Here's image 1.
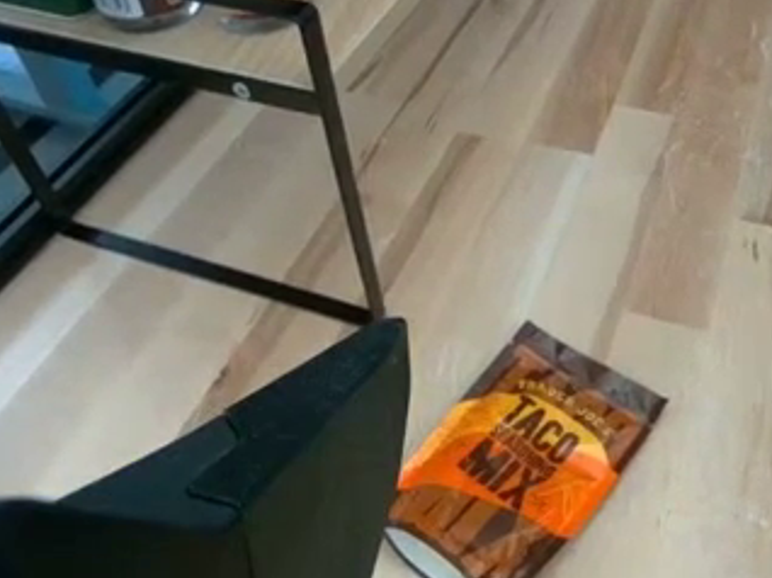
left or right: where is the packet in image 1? right
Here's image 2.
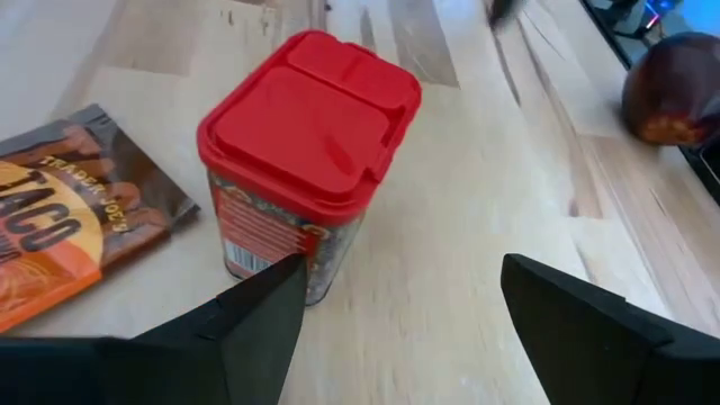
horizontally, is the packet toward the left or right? left
